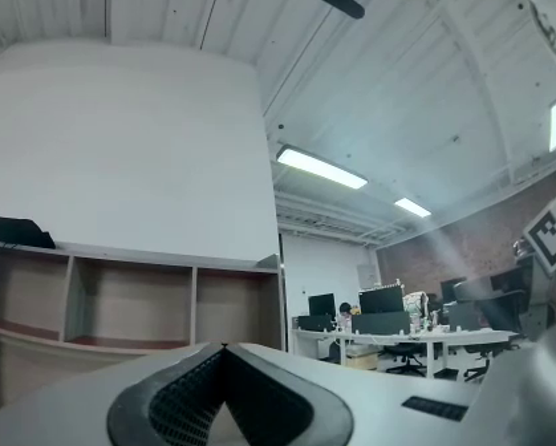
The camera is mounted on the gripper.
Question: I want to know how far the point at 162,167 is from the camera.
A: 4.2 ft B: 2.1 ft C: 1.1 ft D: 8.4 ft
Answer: B

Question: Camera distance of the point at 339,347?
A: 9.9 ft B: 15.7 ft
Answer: A

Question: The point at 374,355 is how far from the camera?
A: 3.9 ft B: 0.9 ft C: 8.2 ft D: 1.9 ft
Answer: C

